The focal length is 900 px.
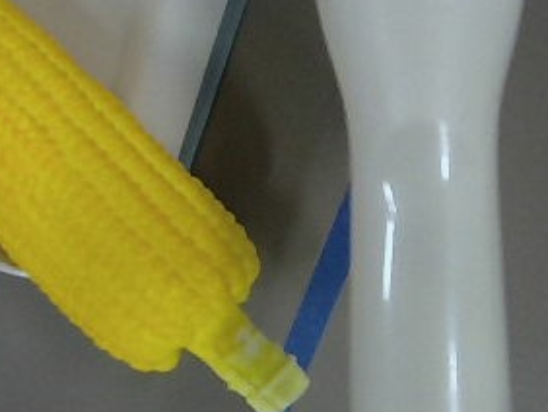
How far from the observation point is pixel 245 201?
0.275m

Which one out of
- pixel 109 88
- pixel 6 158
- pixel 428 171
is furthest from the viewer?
pixel 109 88

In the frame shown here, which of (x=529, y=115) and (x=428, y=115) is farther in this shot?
(x=529, y=115)

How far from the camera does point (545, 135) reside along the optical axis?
243 millimetres

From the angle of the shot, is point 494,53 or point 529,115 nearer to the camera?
point 494,53

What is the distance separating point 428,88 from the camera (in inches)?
5.21

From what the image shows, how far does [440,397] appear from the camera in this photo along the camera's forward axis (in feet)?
0.417

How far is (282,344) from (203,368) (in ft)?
0.097

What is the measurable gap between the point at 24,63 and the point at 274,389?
0.109 metres

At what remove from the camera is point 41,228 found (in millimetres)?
237

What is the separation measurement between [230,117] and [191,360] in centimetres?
8.4

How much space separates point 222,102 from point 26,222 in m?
0.067

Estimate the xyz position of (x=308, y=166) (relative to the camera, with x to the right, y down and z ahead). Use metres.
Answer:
(0.010, -0.012, 0.266)

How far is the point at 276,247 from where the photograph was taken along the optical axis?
0.277 metres

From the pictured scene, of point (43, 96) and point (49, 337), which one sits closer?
point (43, 96)

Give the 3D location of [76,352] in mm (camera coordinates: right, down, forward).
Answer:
(-66, 49, 311)

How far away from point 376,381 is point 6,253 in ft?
0.492

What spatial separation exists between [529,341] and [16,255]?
0.147 metres

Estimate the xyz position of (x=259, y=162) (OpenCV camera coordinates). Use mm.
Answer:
(-4, -13, 270)

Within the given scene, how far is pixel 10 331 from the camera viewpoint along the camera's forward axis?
31.6cm

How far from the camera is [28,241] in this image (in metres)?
0.239

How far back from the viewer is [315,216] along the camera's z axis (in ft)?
0.888

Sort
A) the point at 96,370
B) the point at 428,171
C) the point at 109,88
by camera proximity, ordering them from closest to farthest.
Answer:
the point at 428,171 < the point at 109,88 < the point at 96,370
